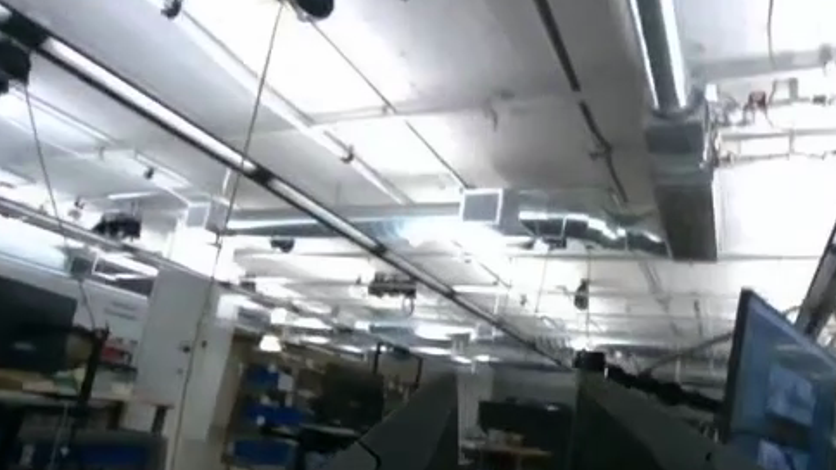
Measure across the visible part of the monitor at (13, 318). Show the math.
True span ≈ 42.7 cm
Edges: (4, 368), (20, 281)
Apparent span = √((20 - 4)² + (368 - 281)²) = 88 px
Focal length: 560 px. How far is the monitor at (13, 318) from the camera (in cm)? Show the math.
Depth = focal length × true span / apparent span = 560 × 42.7 / 88 = 271.7 cm
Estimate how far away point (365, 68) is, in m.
3.41
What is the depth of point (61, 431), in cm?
352.5
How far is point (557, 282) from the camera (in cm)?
583.2
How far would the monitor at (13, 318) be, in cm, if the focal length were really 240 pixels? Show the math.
Depth = focal length × true span / apparent span = 240 × 42.7 / 88 = 116.5 cm
